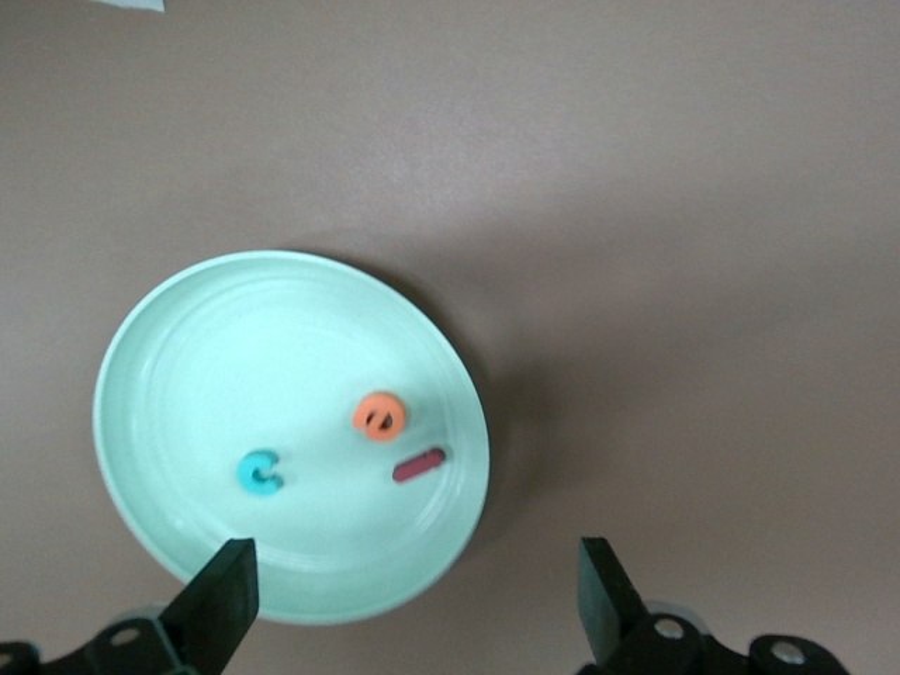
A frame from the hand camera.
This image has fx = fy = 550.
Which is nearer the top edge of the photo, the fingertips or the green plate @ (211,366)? the green plate @ (211,366)
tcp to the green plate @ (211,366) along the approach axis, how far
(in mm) 119 mm
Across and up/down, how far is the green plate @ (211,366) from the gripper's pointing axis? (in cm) left 11.5 cm / up 4.0 cm
